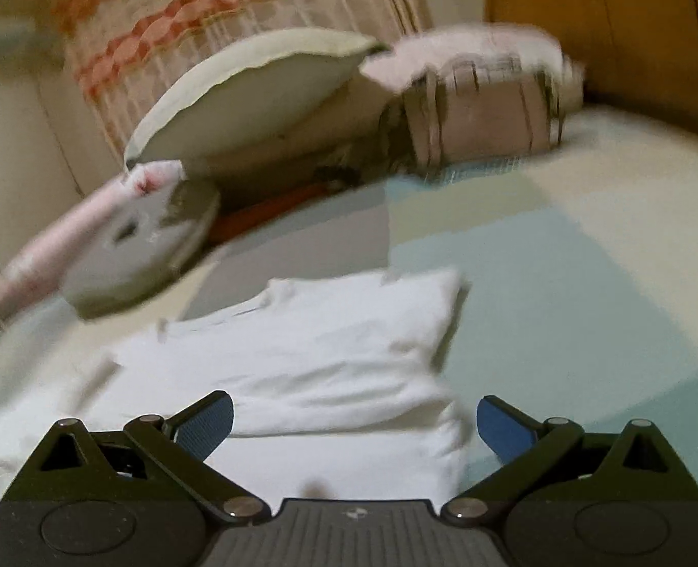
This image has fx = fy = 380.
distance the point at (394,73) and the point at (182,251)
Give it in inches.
18.3
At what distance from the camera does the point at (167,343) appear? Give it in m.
0.340
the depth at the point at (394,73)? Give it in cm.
59.8
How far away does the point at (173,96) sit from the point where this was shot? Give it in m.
0.489
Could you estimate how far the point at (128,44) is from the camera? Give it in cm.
188.2
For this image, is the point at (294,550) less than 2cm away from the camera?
no
